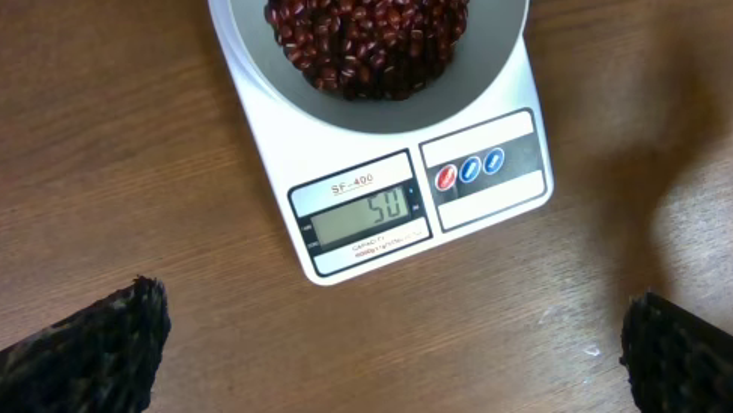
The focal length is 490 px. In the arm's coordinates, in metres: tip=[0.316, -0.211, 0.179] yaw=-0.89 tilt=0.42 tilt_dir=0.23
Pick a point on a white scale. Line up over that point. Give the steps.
White scale: pixel (384, 195)
Where the gripper would land: (341, 181)
Gap right in the image ~ 0.023 m
Gap up in the image ~ -0.008 m
Image right, in the arm's axes = (cos(yaw), sin(yaw)) = (cos(-0.89), sin(-0.89)) = (0.629, -0.777)
Image up, in the arm's axes = (-sin(yaw), cos(yaw)) = (0.777, 0.629)
Move = gap right * image right + gap up * image up = 0.023 * (0.629, -0.777) + (-0.008) * (0.777, 0.629) = (0.008, -0.023) m
Target = tip + move = (0.316, -0.211) + (0.008, -0.023) = (0.324, -0.234) m
Length of the move = sqrt(0.008**2 + (-0.023)**2) = 0.024 m
Lined up to begin with (within 0.02 m)? 0.024 >= 0.02, so no
